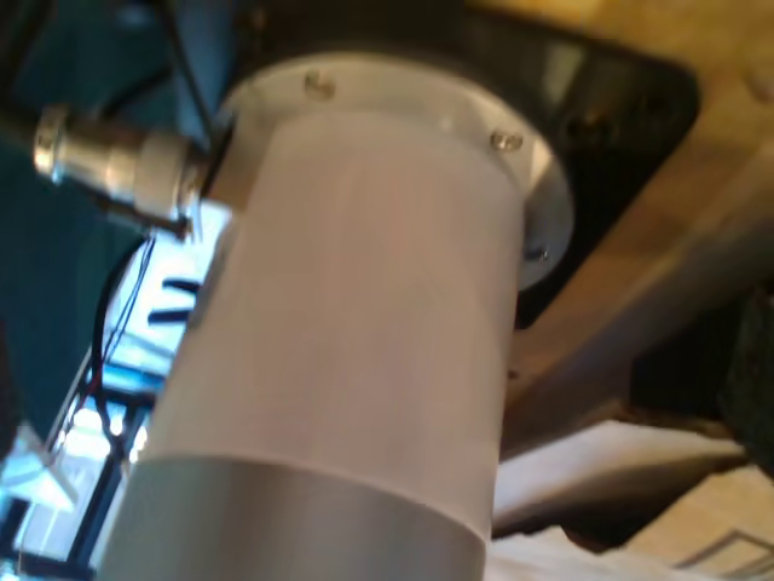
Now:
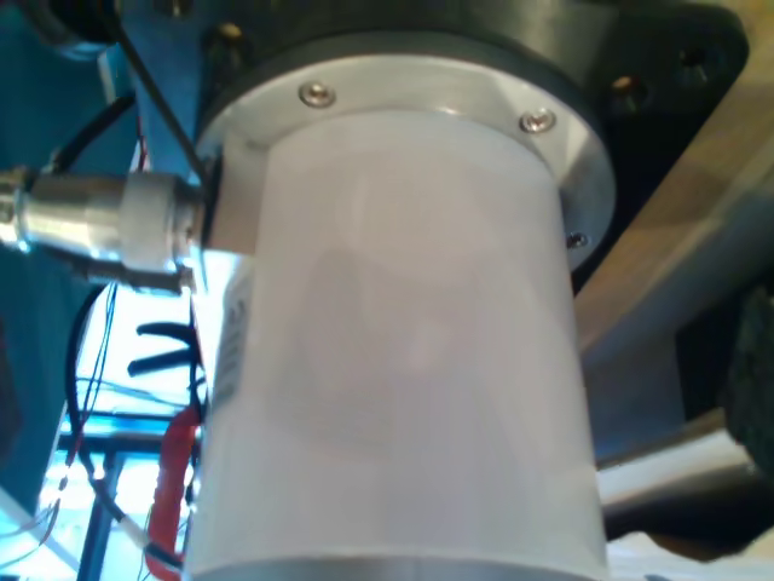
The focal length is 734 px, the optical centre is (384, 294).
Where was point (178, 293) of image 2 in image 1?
[181, 241]
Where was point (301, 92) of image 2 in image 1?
[308, 83]
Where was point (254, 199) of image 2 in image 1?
[254, 168]
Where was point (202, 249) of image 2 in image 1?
[199, 204]
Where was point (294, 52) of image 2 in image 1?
[306, 47]
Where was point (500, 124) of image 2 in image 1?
[473, 138]
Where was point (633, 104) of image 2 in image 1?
[599, 138]
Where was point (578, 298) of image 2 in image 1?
[549, 313]
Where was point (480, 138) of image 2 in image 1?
[456, 147]
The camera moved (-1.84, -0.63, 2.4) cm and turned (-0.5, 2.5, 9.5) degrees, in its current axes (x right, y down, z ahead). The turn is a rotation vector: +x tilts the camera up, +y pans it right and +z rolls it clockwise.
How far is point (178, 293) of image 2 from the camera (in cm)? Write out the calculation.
In image 1: (181, 241)
Lens distortion: small
With the camera's turn undone = (181, 241) rotated by (0.5, -2.5, -9.5) degrees = (139, 271)
Shift in x = 139 - 178 = -39 px
Pixels from centre = 139 - 384 = -245 px
Depth = (focal length · move right - pixels from centre · move ahead) / shift = (734 · (-1.84) - (-245) · 2.4) / (-39) = (-1350.56 - (-588)) / (-39) = -762.56 / (-39) = 19.6 cm
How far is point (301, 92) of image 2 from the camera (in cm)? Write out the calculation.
In image 1: (308, 83)
Lens distortion: small
With the camera's turn undone = (308, 83) rotated by (0.5, -2.5, -9.5) degrees = (241, 93)
Shift in x = 241 - 301 = -60 px
Pixels from centre = 241 - 384 = -143 px
Depth = (focal length · move right - pixels from centre · move ahead) / shift = (734 · (-1.84) - (-143) · 2.4) / (-60) = (-1350.56 - (-343.2)) / (-60) = -1007.36 / (-60) = 16.8 cm
